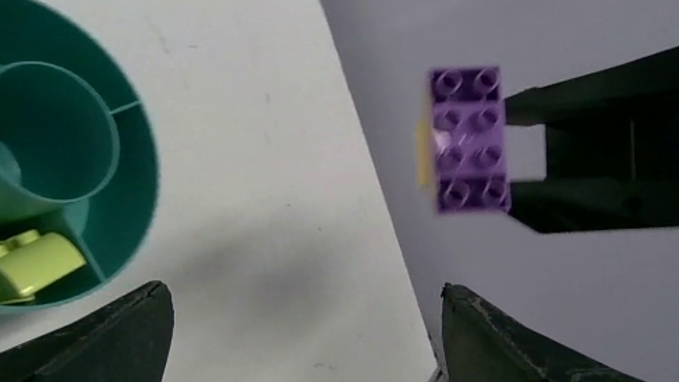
right or left: to end up in the horizontal centre of the frame, which way does the round teal dish at (35, 141) move? Format: JSON
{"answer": "right"}

On which side of the gripper does the purple two-by-four brick at (466, 95) appear in the picture, right or left? Format: JSON
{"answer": "right"}

Would the fingertips go beyond being level with the round teal dish at (35, 141) if the gripper moved 3 inches the way it points? Format: JSON
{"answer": false}

